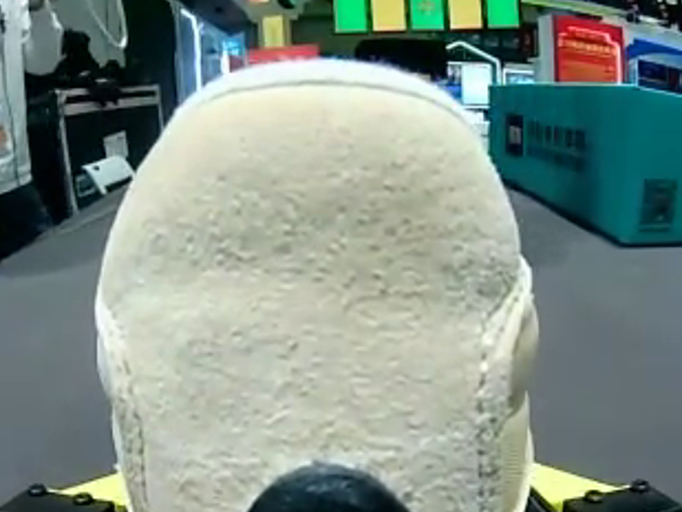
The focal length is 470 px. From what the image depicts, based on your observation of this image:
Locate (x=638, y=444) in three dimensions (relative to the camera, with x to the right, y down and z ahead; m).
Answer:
(0.115, 0.069, 0.142)

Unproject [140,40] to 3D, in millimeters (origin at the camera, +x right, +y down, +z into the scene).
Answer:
(-2197, -2431, 4474)

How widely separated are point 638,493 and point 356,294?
0.073 metres

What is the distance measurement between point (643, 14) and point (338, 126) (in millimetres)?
8127

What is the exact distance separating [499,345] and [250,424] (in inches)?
1.24

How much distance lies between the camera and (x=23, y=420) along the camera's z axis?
0.173 metres

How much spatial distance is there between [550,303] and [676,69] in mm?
6971

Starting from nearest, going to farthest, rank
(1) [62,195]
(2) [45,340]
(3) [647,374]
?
(3) [647,374] < (2) [45,340] < (1) [62,195]

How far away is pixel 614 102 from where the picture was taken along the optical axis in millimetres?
346

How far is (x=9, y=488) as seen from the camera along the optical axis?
0.429 ft

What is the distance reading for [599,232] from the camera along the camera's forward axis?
1.293 feet

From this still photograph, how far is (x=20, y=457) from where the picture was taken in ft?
0.487

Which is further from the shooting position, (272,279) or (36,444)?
(36,444)

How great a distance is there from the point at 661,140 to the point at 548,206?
18.4cm

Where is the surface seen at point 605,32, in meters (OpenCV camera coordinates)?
(4.041, -3.551, 5.800)

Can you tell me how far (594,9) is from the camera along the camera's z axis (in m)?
5.752

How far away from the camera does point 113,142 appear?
7.009ft

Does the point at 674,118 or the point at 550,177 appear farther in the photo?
the point at 550,177

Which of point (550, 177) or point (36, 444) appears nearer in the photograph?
point (36, 444)

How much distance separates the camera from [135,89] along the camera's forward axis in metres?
2.260

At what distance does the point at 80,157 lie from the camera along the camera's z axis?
1900 mm

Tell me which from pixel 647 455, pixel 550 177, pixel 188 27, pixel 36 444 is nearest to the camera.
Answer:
pixel 647 455

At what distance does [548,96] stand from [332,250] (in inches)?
20.03
